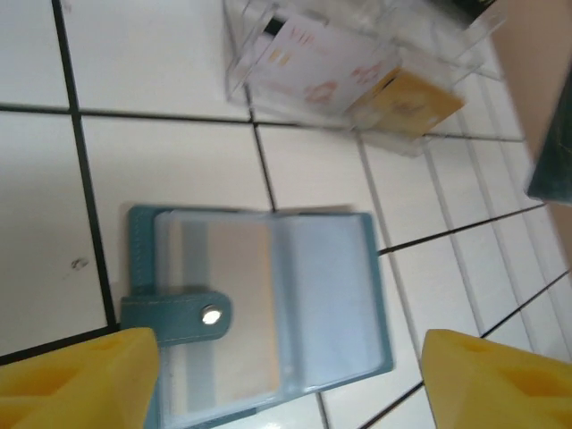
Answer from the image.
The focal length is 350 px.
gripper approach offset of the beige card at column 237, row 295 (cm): 7.1
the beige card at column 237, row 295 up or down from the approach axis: down
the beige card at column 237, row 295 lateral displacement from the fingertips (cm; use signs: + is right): -2.5
